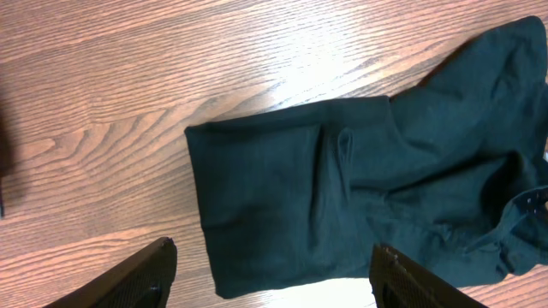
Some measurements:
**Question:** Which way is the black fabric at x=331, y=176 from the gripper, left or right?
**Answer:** right

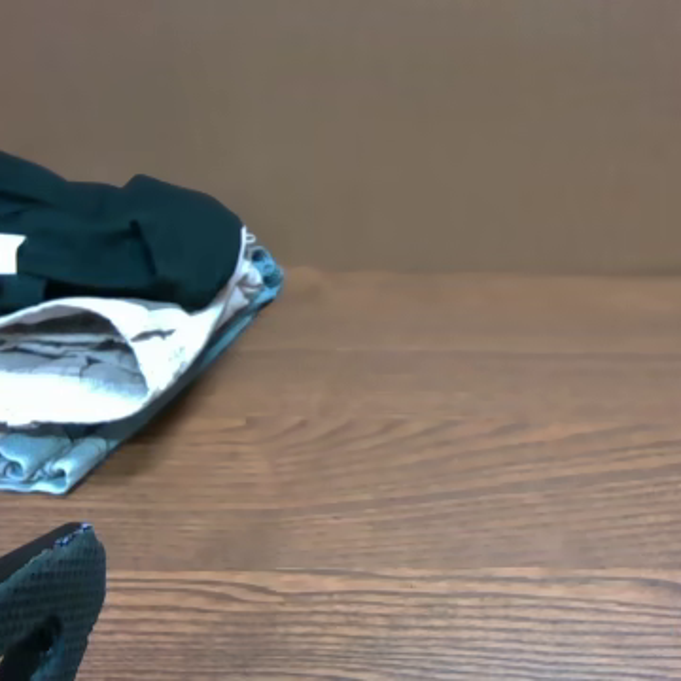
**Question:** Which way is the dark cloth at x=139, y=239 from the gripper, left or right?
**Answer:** left

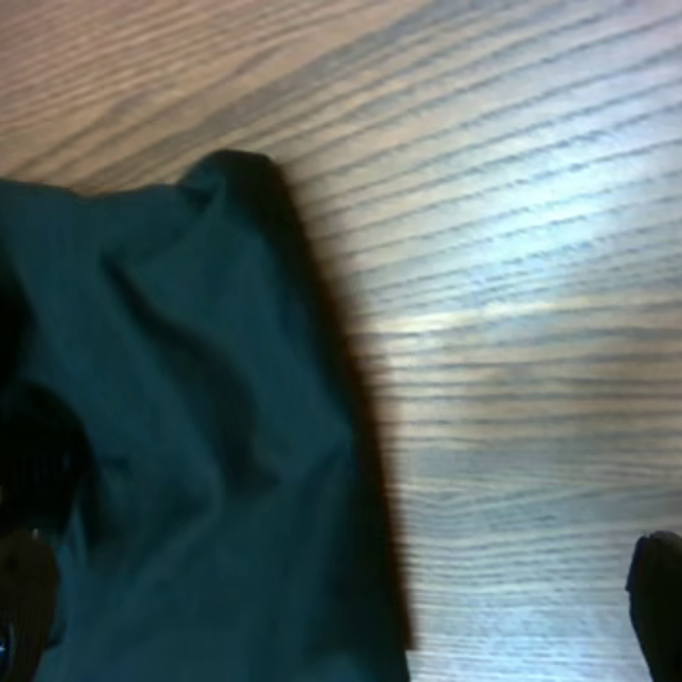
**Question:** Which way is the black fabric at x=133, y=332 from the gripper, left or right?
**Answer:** left

